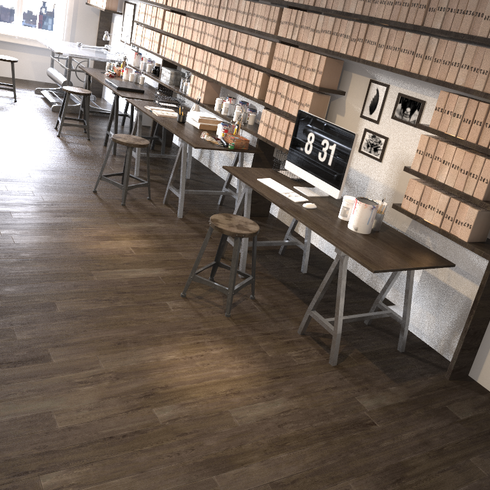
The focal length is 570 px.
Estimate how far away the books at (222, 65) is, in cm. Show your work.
Endpoints: (225, 58), (220, 82)
True span ≈ 23.8 cm
Span in the image = √((225 - 220)² + (82 - 58)²) = 25 px
Depth = focal length × true span / span in the image = 570 × 23.8 / 25 = 542.6 cm
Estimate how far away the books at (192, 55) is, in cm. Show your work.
Endpoints: (193, 45), (188, 68)
True span ≈ 24.5 cm
Span in the image = √((193 - 188)² + (68 - 45)²) = 24 px
Depth = focal length × true span / span in the image = 570 × 24.5 / 24 = 581.9 cm
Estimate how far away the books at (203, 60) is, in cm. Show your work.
Endpoints: (207, 51), (199, 72)
True span ≈ 23.5 cm
Span in the image = √((207 - 199)² + (72 - 51)²) = 22 px
Depth = focal length × true span / span in the image = 570 × 23.5 / 22 = 608.9 cm
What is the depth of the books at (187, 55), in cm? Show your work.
Endpoints: (190, 45), (186, 66)
True span ≈ 23.6 cm
Span in the image = √((190 - 186)² + (66 - 45)²) = 21 px
Depth = focal length × true span / span in the image = 570 × 23.6 / 21 = 640.6 cm
